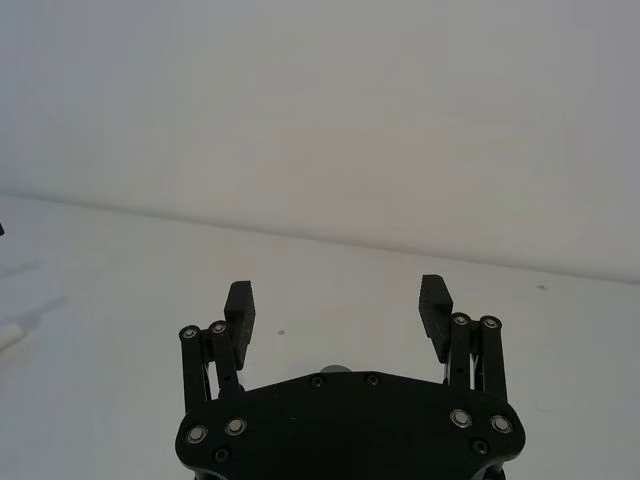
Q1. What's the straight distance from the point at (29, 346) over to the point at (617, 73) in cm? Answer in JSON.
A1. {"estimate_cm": 67.0}

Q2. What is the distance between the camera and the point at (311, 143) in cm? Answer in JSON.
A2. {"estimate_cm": 56.1}

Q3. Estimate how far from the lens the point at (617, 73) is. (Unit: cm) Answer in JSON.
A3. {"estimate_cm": 43.1}

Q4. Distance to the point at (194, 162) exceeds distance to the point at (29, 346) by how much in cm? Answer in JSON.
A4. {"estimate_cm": 26.3}

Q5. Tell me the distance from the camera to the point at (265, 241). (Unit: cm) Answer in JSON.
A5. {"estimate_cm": 60.2}

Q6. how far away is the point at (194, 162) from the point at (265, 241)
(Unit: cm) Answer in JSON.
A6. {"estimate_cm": 17.5}

